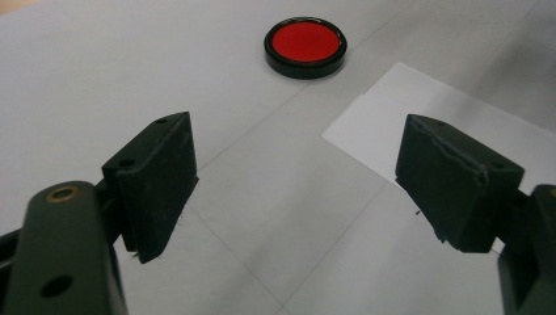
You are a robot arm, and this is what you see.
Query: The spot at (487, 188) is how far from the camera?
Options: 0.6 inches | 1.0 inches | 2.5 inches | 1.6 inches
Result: 2.5 inches
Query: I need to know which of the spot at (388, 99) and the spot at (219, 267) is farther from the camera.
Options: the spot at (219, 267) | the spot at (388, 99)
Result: the spot at (388, 99)
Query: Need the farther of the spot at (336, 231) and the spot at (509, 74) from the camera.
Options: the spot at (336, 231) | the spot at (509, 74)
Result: the spot at (509, 74)
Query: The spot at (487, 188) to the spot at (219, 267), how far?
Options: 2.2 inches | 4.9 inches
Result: 4.9 inches
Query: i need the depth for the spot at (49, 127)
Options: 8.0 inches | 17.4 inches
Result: 8.0 inches
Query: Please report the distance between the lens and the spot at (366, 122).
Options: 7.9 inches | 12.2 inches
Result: 7.9 inches
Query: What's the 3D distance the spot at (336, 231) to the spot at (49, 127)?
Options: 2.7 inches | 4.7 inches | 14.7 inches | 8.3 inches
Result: 8.3 inches
